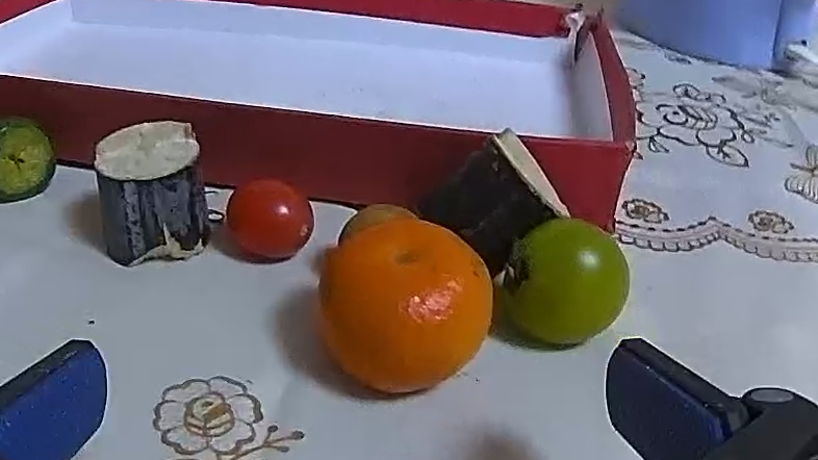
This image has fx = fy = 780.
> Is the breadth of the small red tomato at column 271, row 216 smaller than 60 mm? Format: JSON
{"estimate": true}
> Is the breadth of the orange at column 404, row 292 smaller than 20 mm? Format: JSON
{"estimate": false}
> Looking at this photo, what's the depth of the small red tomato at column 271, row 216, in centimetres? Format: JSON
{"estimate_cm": 23.3}
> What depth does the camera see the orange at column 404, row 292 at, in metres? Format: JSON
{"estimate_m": 0.176}
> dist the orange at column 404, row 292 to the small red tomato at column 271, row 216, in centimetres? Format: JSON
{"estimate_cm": 6.9}
